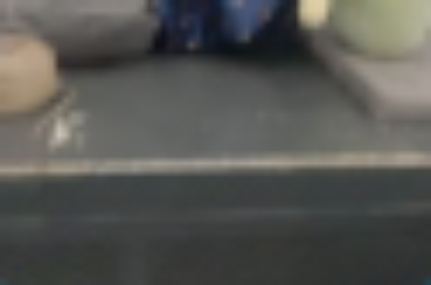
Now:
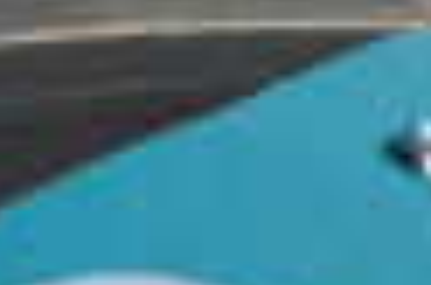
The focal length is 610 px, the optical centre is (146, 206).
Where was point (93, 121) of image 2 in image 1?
[379, 234]
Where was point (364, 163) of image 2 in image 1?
out of view
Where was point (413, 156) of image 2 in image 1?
out of view
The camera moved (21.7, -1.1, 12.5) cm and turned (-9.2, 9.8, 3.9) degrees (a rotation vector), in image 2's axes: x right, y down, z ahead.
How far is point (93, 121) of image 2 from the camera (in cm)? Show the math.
Match in image 1: (379, 234)
Lens distortion: too large to triangulate
Estimated depth ≈ 63.3 cm
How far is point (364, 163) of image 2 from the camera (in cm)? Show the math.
Match in image 1: out of view, so can't triangulate
Estimated depth ≈ 40.8 cm
